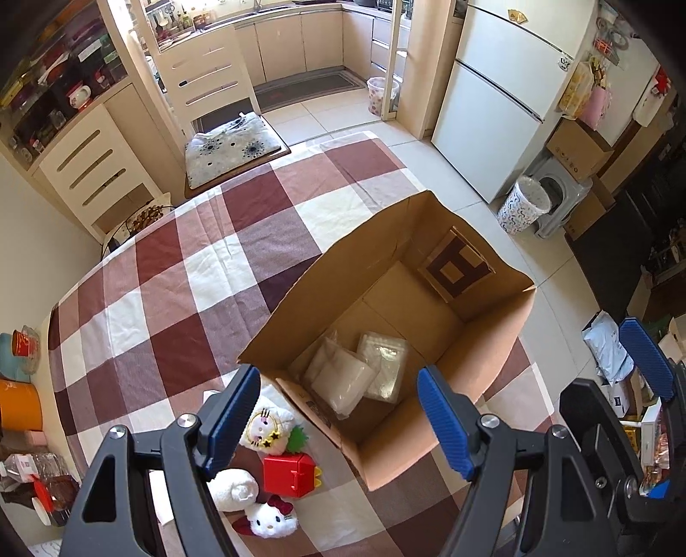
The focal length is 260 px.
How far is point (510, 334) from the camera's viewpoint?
0.194 m

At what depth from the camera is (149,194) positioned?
0.841 m

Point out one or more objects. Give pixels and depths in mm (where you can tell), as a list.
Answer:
- carton [493,356]: 194 mm
- bow-topped plush [275,519]
- checked worktop [180,274]: 385 mm
- red box [290,474]: 258 mm
- white plush [268,429]: 283 mm

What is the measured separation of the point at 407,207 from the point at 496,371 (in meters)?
0.169

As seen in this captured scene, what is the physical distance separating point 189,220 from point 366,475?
47.9cm

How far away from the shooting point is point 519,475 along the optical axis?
0.894ft

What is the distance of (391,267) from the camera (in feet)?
1.250

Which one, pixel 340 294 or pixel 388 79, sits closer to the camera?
pixel 340 294

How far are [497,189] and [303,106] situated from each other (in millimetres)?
1531

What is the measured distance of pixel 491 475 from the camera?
0.048 meters

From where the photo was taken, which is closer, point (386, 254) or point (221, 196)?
point (386, 254)

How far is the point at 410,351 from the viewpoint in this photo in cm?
34.3

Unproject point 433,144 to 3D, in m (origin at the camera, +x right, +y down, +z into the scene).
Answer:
(0.629, -0.998, 1.441)

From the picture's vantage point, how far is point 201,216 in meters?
0.421

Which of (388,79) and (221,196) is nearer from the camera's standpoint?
(221,196)

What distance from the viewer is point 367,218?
41.2cm

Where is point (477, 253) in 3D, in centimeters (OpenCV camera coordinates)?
(13.6, -4.1, 22.8)

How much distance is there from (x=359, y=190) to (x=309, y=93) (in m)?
1.998
